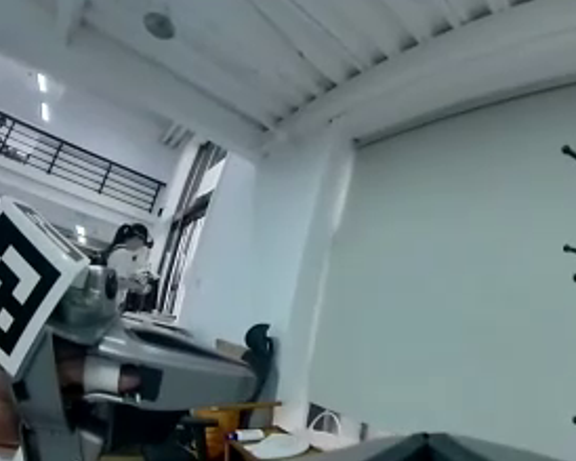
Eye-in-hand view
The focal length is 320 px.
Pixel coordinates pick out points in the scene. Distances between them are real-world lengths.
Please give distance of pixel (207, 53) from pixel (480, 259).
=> 2.40 m
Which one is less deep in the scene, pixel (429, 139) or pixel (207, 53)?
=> Pixel (429, 139)
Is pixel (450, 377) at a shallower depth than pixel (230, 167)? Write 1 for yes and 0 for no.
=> 1
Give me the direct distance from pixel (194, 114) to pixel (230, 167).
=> 1.15 m
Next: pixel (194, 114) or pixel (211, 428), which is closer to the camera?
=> Pixel (211, 428)
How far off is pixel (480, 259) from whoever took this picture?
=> 1.21 m
